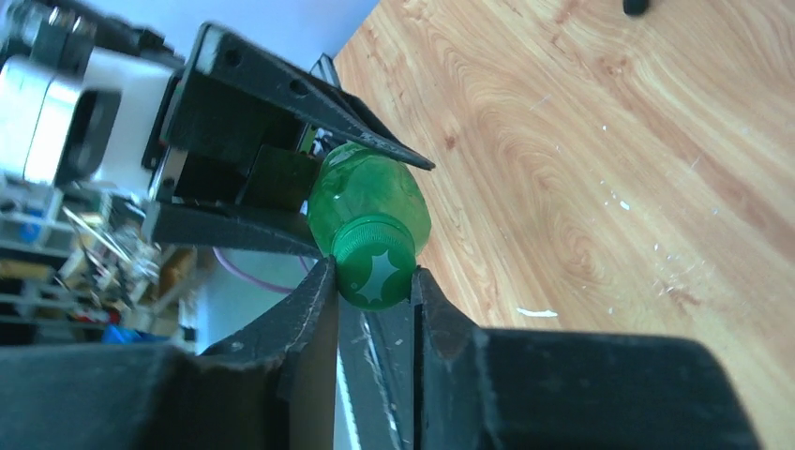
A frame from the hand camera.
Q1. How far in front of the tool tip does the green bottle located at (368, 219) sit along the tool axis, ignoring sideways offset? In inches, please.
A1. The green bottle located at (368, 219): 0.4 inches.

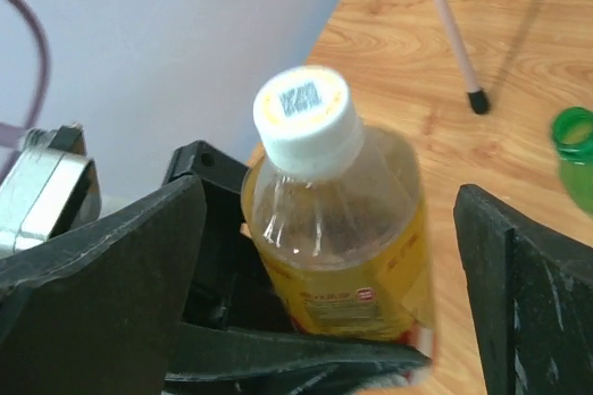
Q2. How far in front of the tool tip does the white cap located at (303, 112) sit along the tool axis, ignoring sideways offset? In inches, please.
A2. The white cap located at (303, 112): 0.4 inches.

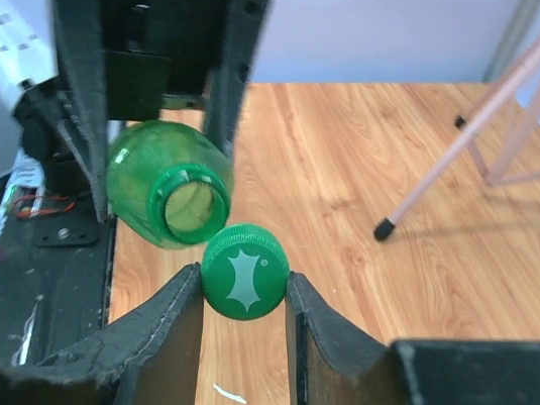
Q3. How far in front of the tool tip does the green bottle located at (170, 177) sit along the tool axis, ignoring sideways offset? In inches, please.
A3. The green bottle located at (170, 177): 1.1 inches.

